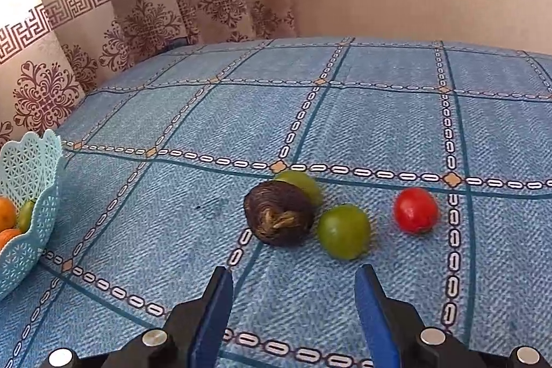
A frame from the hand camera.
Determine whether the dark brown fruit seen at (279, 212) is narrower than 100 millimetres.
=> Yes.
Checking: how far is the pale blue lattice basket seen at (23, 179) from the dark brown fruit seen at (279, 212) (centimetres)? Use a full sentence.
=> A straight line from the pale blue lattice basket seen at (23, 179) to the dark brown fruit seen at (279, 212) would be 30.0 centimetres long.
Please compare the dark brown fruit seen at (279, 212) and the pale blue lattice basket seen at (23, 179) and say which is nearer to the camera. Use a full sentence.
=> The nearer to the camera, of the dark brown fruit seen at (279, 212) and the pale blue lattice basket seen at (23, 179), is the dark brown fruit.
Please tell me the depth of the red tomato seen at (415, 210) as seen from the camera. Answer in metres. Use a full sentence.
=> The estimated depth of the red tomato seen at (415, 210) from the camera is 0.174 metres.
